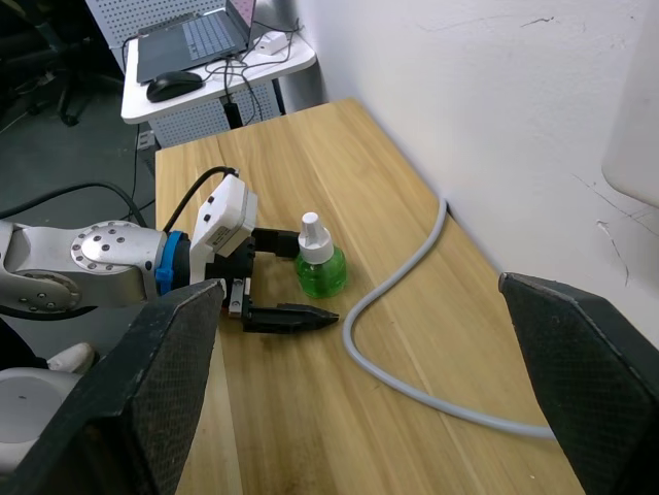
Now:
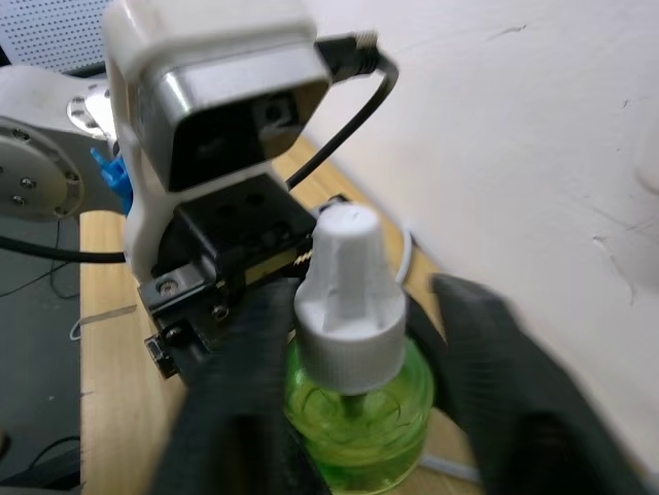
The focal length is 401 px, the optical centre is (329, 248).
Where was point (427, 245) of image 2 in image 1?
[458, 212]
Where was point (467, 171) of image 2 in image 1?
[497, 148]
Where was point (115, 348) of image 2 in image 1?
hidden
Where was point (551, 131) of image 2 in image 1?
[568, 119]
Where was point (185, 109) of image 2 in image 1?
moved
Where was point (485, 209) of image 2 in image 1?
[510, 185]
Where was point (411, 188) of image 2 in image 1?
[449, 158]
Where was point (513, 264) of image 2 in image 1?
[531, 238]
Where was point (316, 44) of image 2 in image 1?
moved
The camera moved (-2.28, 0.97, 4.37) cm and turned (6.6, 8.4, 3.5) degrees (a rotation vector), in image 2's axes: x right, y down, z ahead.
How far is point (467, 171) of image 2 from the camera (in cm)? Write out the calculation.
Same point in image 1: (497, 148)
Lens distortion: small
With the camera's turn undone = (497, 148) rotated by (-6.6, -8.4, -3.5) degrees = (424, 192)
Parallax in x = 424 - 467 = -43 px
Pixels from centre = 424 - 329 = 95 px
Depth = (focal length × move right - pixels from centre × move ahead) / parallax = (401 × (-2.28) - 95 × 4.37) / (-43) = (-914.28 - 415.15) / (-43) = -1329.43 / (-43) = 30.9 cm
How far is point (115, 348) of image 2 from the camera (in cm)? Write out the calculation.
Same point in image 1: hidden, so can't triangulate
Estimated depth ≈ 32.4 cm
